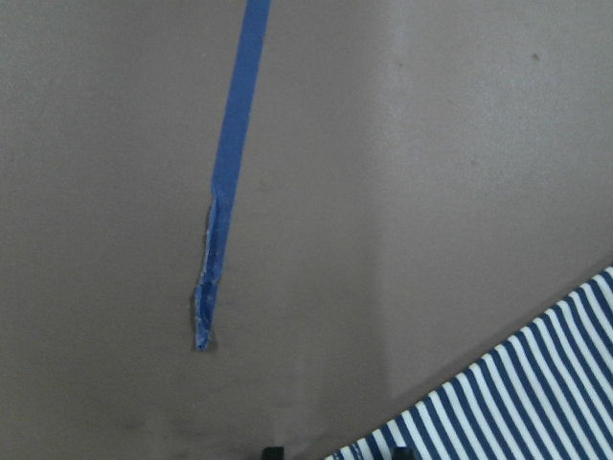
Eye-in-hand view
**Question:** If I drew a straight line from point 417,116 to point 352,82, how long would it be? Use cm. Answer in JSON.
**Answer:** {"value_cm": 3}

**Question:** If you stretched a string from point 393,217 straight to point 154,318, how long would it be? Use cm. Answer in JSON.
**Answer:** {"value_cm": 10}

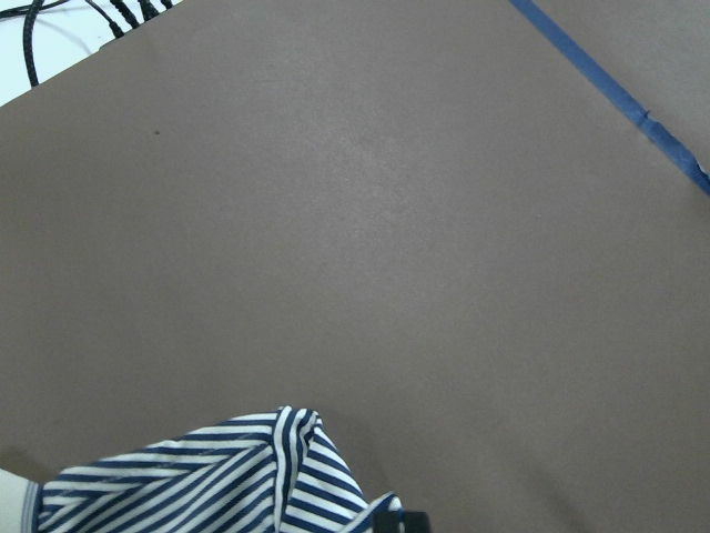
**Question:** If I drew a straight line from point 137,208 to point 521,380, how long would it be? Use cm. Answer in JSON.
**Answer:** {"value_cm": 21}

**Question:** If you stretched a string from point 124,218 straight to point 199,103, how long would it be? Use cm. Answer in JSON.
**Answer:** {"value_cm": 8}

